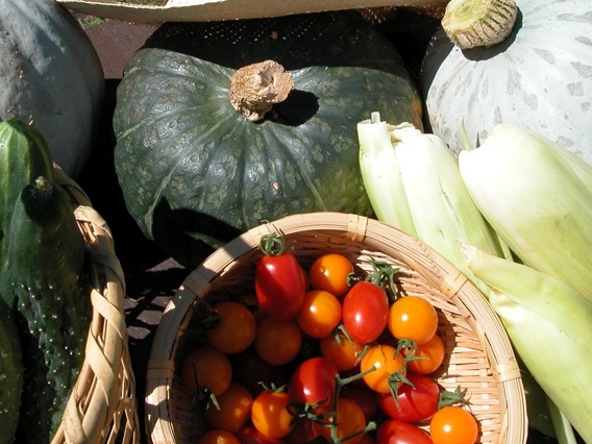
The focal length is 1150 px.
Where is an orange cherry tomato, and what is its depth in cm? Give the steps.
Pixel: (230, 409)
Endpoints: (215, 428), (247, 389)
Size in pixels = √((247 - 215)² + (428 - 389)²) = 50 px
Physical size ≈ 3.1 cm
Distance from the camera = focal length × physical size / size in pixels = 1150 × 3.1 / 50 = 71.3 cm
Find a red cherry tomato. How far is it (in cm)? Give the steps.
Pixel: (279, 284)
Endpoints: (272, 236), (285, 319)
Size in pixels = √((285 - 272)² + (319 - 236)²) = 84 px
Physical size ≈ 5.2 cm
Distance from the camera = focal length × physical size / size in pixels = 1150 × 5.2 / 84 = 71.2 cm
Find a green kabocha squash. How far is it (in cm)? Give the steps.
Pixel: (259, 137)
Endpoints: (119, 178), (400, 62)
Size in pixels = √((400 - 119)² + (178 - 62)²) = 304 px
Physical size ≈ 20.8 cm
Distance from the camera = focal length × physical size / size in pixels = 1150 × 20.8 / 304 = 78.7 cm
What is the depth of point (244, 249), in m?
0.718
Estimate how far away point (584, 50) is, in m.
0.775
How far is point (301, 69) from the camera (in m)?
0.801
